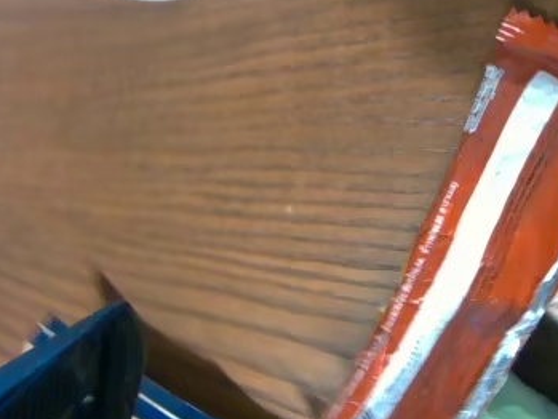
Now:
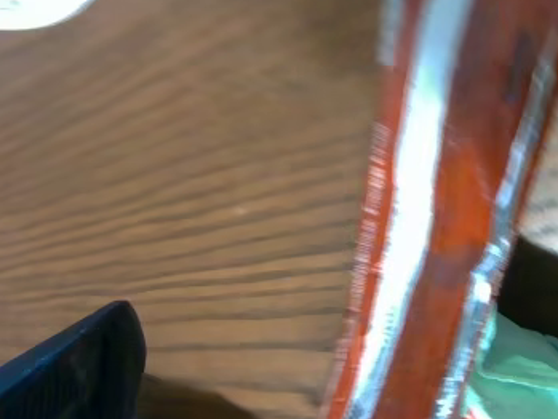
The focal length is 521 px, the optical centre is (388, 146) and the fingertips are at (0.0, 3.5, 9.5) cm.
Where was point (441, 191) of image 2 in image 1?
[494, 253]
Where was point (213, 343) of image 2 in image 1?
[226, 316]
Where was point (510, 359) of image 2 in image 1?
[510, 407]
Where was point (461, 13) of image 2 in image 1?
[549, 109]
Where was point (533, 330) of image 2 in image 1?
[532, 387]
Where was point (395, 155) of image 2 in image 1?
[459, 210]
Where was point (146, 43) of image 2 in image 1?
[247, 40]
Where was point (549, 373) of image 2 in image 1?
out of view
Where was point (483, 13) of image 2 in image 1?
out of view
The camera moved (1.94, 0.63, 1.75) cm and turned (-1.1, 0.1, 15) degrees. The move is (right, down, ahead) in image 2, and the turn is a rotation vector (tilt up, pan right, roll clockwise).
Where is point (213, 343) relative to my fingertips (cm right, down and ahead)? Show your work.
Match in image 1: (226, 316)
Lens distortion: small
With the camera's turn undone = (226, 316) rotated by (1.1, -0.1, -15) degrees = (274, 341)
Parallax in x = 274 − 213 = 61 px
Pixels from centre = 274 − 388 = -114 px
Depth = (focal length × move right − pixels from centre × move ahead) ÷ parallax = (521 × 1.94 − (-114) × 1.75) ÷ 61 = (1010.74 − (-199.5)) ÷ 61 = 1210.24 ÷ 61 = 19.8 cm
Right of the camera = (x − centre x) × depth ÷ focal length = (213 − 388) × 19.8 ÷ 521 = -6.7 cm
Down from the camera = (y − centre y) × depth ÷ focal length = (343 − 146) × 19.8 ÷ 521 = 7.5 cm
From the fingertips = (right, down, depth) − fingertips = (-6.7, 7.5, 19.8) − (0.0, 3.5, 9.5) = (-6.7, 4.0, 10.3) cm
Would the fingertips close on that exact spot? no
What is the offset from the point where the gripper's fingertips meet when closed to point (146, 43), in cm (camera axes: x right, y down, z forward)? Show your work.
Match in image 1: (247, 40)
Lens distortion: small
With the camera's turn undone = (247, 40) rotated by (1.1, -0.1, -15) degrees = (222, 70)
Parallax in x = 222 − 146 = 76 px
Pixels from centre = 222 − 388 = -166 px
Depth = (focal length × move right − pixels from centre × move ahead) ÷ parallax = (521 × 1.94 − (-166) × 1.75) ÷ 76 = (1010.74 − (-290.5)) ÷ 76 = 1301.24 ÷ 76 = 17.1 cm
Right of the camera = (x − centre x) × depth ÷ focal length = (146 − 388) × 17.1 ÷ 521 = -7.9 cm
Down from the camera = (y − centre y) × depth ÷ focal length = (43 − 146) × 17.1 ÷ 521 = -3.4 cm
From the fingertips = (right, down, depth) − fingertips = (-7.9, -3.4, 17.1) − (0.0, 3.5, 9.5) = (-7.9, -6.9, 7.6) cm
Would the fingertips close on that exact spot? no
